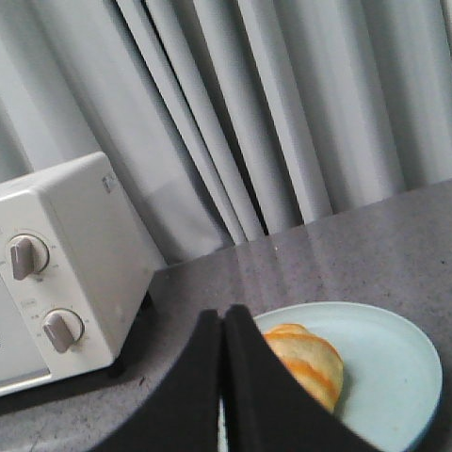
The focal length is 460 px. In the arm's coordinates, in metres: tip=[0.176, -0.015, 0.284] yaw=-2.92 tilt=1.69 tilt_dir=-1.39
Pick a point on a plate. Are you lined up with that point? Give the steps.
Plate: at (394, 374)
Going straight down, the gripper lands: below the image
Error right in the image ≈ 0.065 m
Error up in the image ≈ 0.188 m
Image right, in the arm's axes = (cos(yaw), sin(yaw)) = (cos(-2.92), sin(-2.92)) = (-0.976, -0.220)
Image up, in the arm's axes = (-sin(yaw), cos(yaw)) = (0.220, -0.976)
Move = error right × image right + error up × image up = 0.065 × (-0.976, -0.220) + 0.188 × (0.220, -0.976) = (-0.022, -0.198) m
Goal = tip + move = (0.176, -0.015) + (-0.022, -0.198) = (0.154, -0.213) m
Length of the move = √((-0.022)² + (-0.198)²) = 0.199 m
Lined up (within 0.02 m)? 0.199 ≥ 0.02, so no
